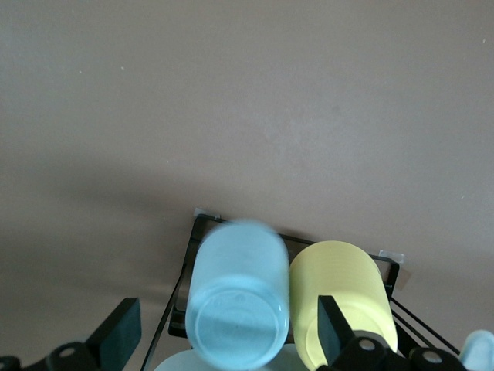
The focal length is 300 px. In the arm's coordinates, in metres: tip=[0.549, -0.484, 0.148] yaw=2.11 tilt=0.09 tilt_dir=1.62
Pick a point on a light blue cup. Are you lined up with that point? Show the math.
Light blue cup: at (237, 316)
Where the gripper would land: (230, 295)
Gap right in the image ≈ 0.004 m
Gap up in the image ≈ -0.013 m
Image right, in the arm's axes = (cos(yaw), sin(yaw)) = (cos(2.11), sin(2.11)) = (-0.513, 0.858)
Image up, in the arm's axes = (-sin(yaw), cos(yaw)) = (-0.858, -0.513)
Move = gap right × image right + gap up × image up = 0.004 × (-0.513, 0.858) + (-0.013) × (-0.858, -0.513) = (0.009, 0.010) m
Goal = tip + move = (0.549, -0.484) + (0.009, 0.010) = (0.558, -0.474) m
Length of the move = √(0.009² + 0.010²) = 0.013 m
Lined up (within 0.02 m)? 0.013 < 0.02, so yes
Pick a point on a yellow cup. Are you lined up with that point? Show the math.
Yellow cup: at (333, 268)
Where the gripper would land: (230, 295)
Gap right in the image ≈ 0.068 m
Gap up in the image ≈ 0.005 m
Image right, in the arm's axes = (cos(yaw), sin(yaw)) = (cos(2.11), sin(2.11)) = (-0.513, 0.858)
Image up, in the arm's axes = (-sin(yaw), cos(yaw)) = (-0.858, -0.513)
Move = gap right × image right + gap up × image up = 0.068 × (-0.513, 0.858) + 0.005 × (-0.858, -0.513) = (-0.039, 0.056) m
Goal = tip + move = (0.549, -0.484) + (-0.039, 0.056) = (0.510, -0.428) m
Length of the move = √((-0.039)² + 0.056²) = 0.068 m
Lined up (within 0.02 m)? 0.068 ≥ 0.02, so no
